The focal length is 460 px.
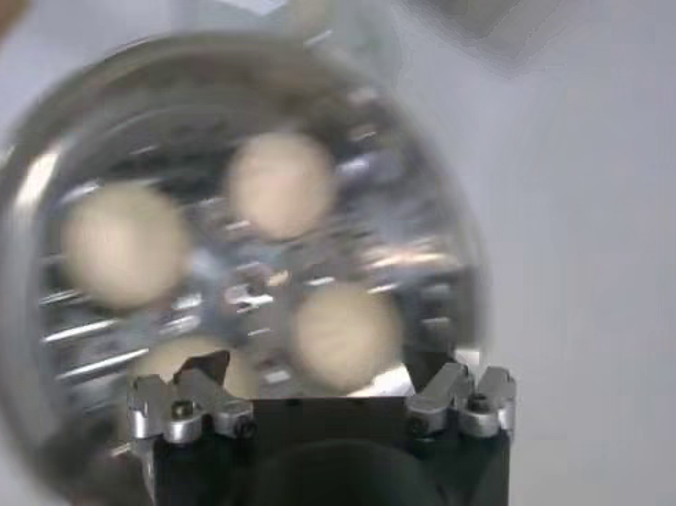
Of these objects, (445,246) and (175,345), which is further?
(445,246)

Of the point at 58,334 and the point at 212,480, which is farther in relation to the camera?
the point at 58,334

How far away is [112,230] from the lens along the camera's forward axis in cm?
24.0

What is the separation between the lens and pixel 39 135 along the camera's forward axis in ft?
0.731

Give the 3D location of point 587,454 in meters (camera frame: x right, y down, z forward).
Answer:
(0.209, 0.170, 0.391)

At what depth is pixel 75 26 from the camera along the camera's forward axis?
0.451 meters

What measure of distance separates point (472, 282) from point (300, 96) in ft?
0.570

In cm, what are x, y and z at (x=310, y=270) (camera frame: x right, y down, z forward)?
(-2.1, 1.3, 33.2)

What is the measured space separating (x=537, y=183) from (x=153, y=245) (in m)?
0.453

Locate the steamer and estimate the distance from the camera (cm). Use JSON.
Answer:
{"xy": [2, 275], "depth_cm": 22.6}

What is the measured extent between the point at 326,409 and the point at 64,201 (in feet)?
0.701

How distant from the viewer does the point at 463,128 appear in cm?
56.3

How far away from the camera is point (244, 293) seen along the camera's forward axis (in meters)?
0.307

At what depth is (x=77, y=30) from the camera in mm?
451

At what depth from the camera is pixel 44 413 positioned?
0.238 metres

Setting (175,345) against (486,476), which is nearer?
(486,476)

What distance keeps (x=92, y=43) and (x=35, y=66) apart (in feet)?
0.208

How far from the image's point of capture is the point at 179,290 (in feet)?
0.947
